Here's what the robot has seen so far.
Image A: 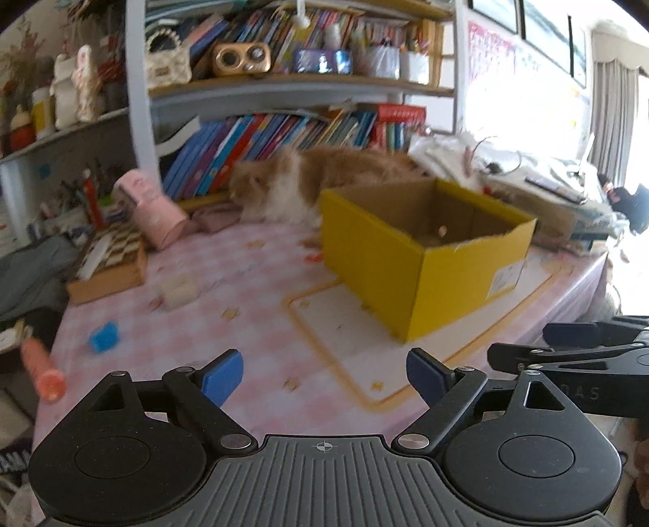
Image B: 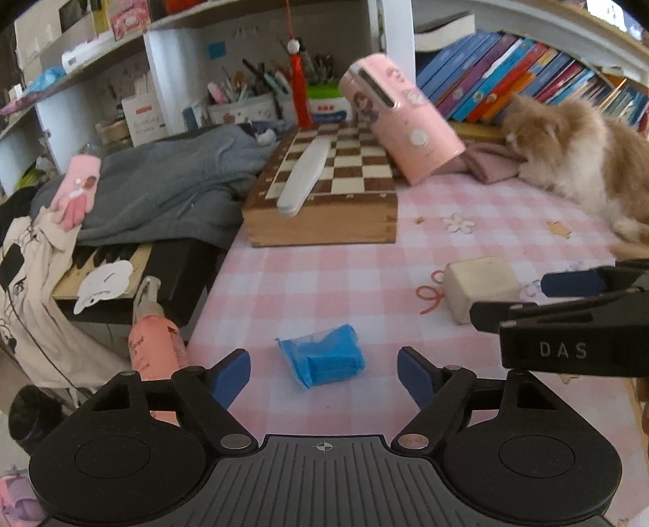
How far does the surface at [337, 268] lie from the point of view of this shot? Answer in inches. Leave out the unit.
10.5
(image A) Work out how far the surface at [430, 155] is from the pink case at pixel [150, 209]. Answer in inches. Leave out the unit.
26.4
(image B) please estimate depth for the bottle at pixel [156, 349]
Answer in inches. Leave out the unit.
6.8
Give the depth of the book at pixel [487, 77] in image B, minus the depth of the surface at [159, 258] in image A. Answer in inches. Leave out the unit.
-5.2
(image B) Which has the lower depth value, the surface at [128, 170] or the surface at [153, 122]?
surface at [128, 170]
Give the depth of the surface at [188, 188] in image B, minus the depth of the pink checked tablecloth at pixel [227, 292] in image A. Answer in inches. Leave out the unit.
-4.7
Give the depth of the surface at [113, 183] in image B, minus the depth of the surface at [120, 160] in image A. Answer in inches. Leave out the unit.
-12.7
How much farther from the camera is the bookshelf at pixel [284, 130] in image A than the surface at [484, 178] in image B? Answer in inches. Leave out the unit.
14.3
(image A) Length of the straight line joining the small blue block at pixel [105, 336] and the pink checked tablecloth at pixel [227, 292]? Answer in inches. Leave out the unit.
7.4
